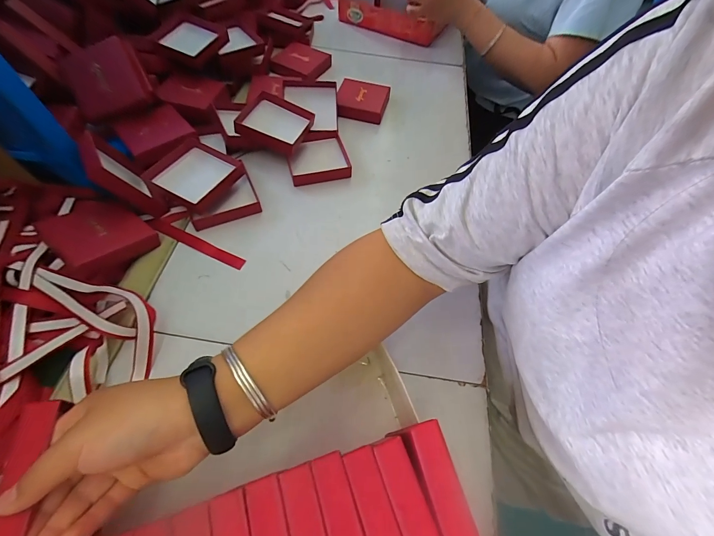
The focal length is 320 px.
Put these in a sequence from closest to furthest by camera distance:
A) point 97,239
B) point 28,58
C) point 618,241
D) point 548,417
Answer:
point 618,241 → point 548,417 → point 97,239 → point 28,58

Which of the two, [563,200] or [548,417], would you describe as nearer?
[563,200]

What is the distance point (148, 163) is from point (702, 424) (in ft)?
2.01

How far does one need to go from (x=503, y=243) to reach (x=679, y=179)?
0.317 feet

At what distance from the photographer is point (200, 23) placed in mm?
563

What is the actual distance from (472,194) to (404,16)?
704 millimetres

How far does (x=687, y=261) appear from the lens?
0.534 feet

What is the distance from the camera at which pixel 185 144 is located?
0.45m

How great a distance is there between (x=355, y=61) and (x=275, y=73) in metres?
0.21

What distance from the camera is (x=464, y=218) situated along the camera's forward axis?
9.58 inches

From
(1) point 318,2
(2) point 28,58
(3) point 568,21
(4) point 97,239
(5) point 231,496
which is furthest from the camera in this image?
(1) point 318,2

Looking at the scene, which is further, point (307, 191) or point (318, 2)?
point (318, 2)

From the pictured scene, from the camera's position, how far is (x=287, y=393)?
0.750 feet

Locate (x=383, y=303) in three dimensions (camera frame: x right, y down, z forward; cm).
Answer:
(2.2, 3.0, 27.2)

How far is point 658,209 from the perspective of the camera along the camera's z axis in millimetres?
168

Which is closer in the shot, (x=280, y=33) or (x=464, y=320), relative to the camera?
(x=464, y=320)

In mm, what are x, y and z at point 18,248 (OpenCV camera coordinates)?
(-390, -23, 370)

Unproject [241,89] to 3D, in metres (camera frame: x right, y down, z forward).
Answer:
(-0.219, -0.339, 0.610)

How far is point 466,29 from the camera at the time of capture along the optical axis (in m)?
0.71

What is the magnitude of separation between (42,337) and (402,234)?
1.274ft

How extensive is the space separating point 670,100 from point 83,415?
1.185 feet

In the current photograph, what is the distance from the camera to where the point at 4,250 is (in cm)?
36.7

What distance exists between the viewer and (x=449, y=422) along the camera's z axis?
0.33 meters
